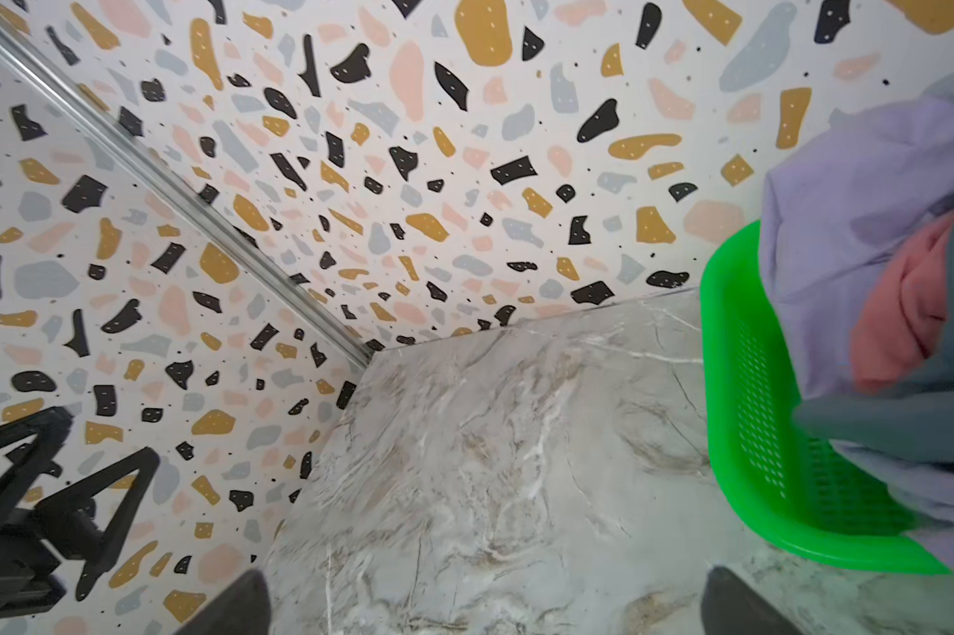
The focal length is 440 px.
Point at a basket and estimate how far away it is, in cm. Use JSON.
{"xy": [798, 493], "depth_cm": 31.9}
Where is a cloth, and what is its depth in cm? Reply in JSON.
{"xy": [863, 186], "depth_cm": 27.3}
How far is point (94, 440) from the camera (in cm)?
61.6
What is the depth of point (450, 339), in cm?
75.0
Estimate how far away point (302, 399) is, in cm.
83.6
